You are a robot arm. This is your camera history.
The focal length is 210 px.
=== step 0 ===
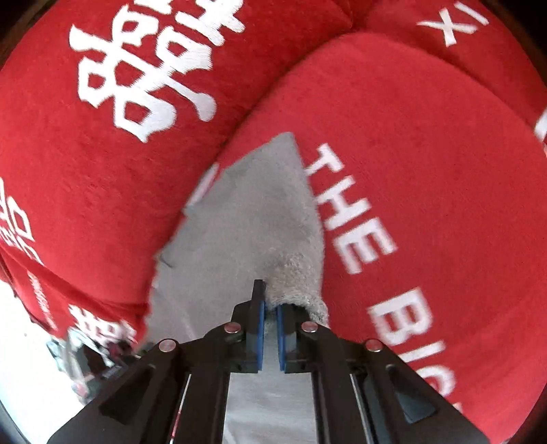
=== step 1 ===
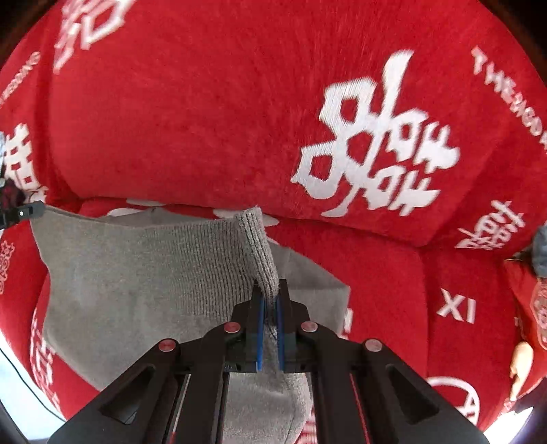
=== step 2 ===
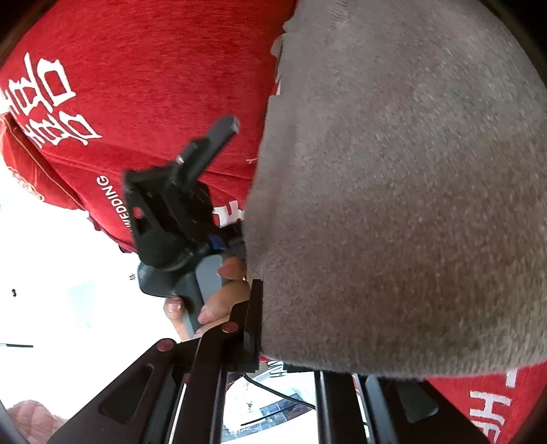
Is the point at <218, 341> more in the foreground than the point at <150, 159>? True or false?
True
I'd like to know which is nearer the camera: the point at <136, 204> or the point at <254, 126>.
point at <136, 204>
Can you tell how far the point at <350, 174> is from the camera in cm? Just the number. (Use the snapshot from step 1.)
20.1
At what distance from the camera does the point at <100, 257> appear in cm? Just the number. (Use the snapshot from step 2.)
256.9
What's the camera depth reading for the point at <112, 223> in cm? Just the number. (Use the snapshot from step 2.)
56.5
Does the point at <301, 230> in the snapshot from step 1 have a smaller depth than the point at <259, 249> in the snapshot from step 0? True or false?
False
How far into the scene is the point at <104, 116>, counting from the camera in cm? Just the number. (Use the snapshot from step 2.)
21.1
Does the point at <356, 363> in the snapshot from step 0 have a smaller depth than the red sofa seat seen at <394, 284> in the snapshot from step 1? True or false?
True
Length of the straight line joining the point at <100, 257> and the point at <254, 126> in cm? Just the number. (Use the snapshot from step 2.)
353.5
